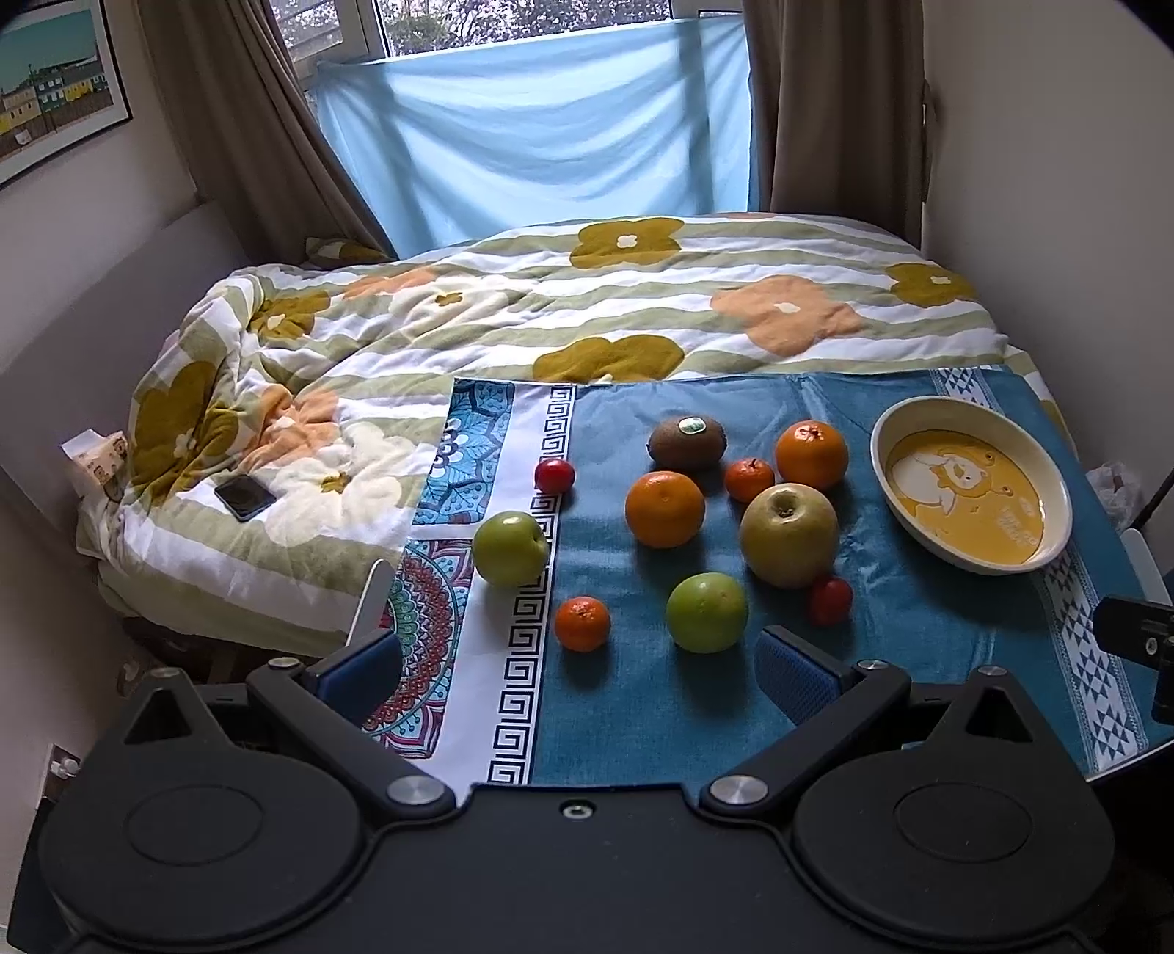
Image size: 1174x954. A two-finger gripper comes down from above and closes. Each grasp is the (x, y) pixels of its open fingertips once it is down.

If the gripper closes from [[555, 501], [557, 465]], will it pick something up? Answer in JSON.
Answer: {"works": true}

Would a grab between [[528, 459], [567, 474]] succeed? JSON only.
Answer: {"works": false, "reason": "finger_hits_object"}

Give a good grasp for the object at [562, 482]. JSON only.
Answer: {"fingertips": [[512, 487], [602, 479]]}

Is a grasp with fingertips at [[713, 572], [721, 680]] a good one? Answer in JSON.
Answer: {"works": true}

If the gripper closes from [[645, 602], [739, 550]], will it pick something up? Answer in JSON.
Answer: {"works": false, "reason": "slips"}

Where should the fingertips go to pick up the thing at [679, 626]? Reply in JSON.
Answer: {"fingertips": [[660, 614], [754, 627]]}

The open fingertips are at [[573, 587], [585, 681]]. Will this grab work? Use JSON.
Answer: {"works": true}

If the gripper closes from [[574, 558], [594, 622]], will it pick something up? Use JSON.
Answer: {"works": false, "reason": "finger_hits_object"}

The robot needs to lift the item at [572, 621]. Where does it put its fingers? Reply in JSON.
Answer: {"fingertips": [[544, 633], [625, 629]]}

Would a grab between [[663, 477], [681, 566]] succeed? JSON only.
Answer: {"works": true}

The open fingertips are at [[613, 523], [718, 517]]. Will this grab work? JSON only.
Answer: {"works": true}

